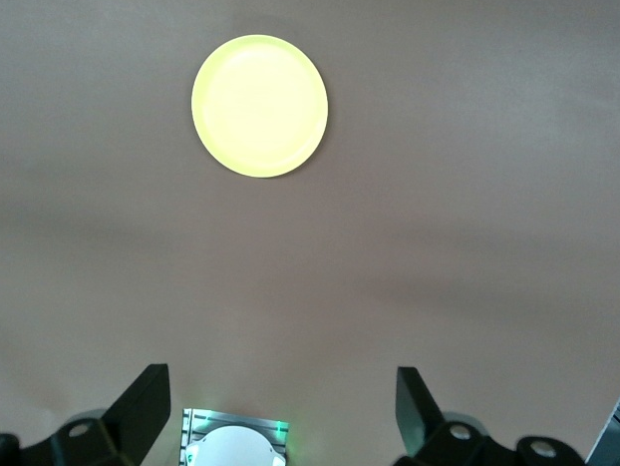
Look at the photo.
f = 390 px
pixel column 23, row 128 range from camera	555 millimeters
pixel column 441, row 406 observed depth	691 millimeters
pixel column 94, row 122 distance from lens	552 millimeters
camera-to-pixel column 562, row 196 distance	575 millimeters
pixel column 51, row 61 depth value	529 millimeters
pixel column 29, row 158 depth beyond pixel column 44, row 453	466 millimeters
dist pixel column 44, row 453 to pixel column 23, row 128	606 millimeters
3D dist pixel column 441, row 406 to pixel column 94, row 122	737 millimeters
